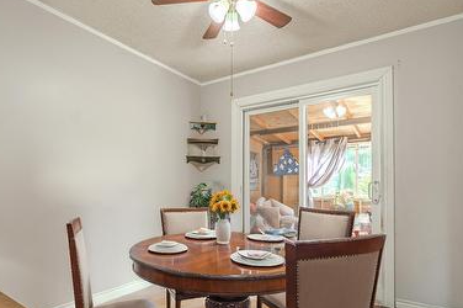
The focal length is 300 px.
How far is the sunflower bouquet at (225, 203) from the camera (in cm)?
193.6
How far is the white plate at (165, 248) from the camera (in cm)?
174.1
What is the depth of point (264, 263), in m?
1.475
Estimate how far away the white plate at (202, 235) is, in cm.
216.4
